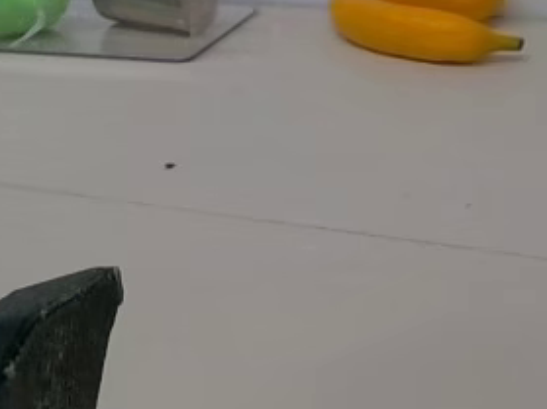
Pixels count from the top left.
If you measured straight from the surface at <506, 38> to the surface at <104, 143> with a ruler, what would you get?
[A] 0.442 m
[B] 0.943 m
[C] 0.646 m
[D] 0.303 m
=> D
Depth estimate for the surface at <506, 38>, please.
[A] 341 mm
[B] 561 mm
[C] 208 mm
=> B
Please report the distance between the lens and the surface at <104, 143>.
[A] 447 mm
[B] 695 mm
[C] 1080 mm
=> A
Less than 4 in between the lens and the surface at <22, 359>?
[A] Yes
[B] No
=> A
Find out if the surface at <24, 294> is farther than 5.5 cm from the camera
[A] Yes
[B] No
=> A
